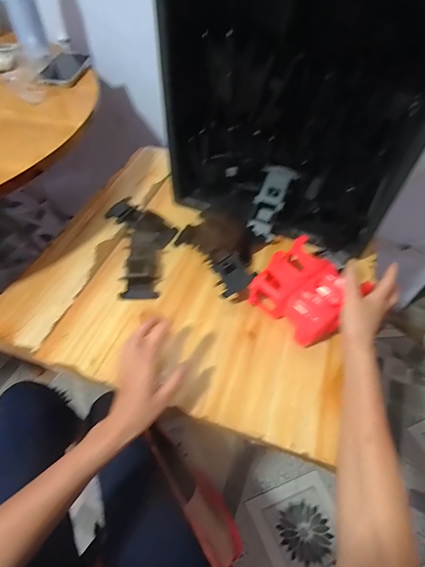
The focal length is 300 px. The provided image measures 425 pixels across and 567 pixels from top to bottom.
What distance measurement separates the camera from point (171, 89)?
21.00 inches

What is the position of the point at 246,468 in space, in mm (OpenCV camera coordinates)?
(97, 519, 852)

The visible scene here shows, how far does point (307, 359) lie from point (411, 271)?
2.413 feet

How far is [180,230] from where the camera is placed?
66.3 cm

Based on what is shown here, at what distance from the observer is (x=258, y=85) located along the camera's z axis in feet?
1.825

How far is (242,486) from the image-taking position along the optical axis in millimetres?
835

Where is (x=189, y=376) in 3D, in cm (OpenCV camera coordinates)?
(-3.5, 14.2, 46.6)

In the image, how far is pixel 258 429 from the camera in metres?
0.426

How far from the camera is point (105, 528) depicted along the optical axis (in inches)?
18.92

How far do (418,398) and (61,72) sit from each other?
54.41 inches

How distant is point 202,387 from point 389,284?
316 millimetres

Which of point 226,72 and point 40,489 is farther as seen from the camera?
point 226,72

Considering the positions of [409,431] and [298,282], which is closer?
[298,282]

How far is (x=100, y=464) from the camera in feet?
1.144

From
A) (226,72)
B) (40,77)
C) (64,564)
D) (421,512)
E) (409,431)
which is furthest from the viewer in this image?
(409,431)

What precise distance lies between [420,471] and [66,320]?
101.5cm

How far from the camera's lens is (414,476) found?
0.861m

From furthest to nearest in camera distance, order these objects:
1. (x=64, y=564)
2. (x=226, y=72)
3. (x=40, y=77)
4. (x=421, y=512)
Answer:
(x=421, y=512)
(x=40, y=77)
(x=226, y=72)
(x=64, y=564)

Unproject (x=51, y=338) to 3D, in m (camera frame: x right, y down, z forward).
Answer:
(-0.265, 0.090, 0.500)

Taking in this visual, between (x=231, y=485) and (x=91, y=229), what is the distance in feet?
2.498

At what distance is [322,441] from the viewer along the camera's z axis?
0.415 metres

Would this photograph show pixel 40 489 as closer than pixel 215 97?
Yes

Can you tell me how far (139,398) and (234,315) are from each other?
0.724 ft
